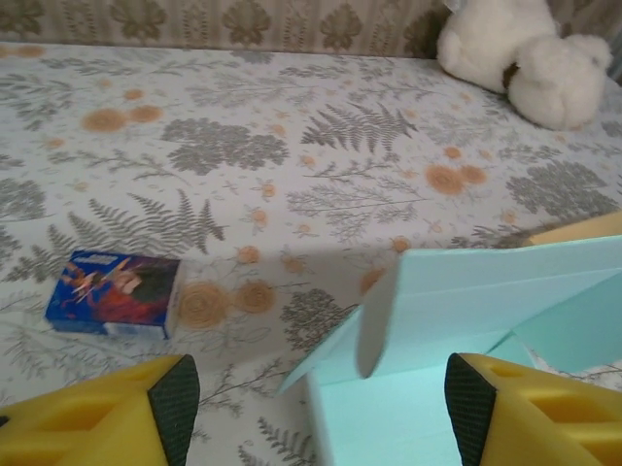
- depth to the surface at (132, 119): 396 millimeters.
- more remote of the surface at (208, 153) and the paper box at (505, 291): The surface at (208, 153).
